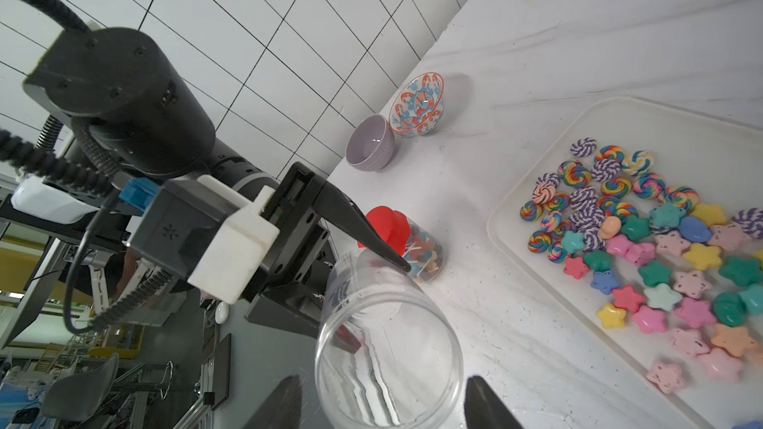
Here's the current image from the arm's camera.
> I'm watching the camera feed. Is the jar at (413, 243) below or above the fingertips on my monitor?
above
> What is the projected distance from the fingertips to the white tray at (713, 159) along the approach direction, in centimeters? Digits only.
21.3
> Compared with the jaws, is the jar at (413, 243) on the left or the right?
right
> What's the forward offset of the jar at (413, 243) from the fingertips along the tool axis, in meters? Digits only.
0.268
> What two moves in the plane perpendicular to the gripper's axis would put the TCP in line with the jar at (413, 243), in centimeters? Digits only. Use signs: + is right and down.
[4.0, 9.5]
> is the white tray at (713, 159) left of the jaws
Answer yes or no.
no
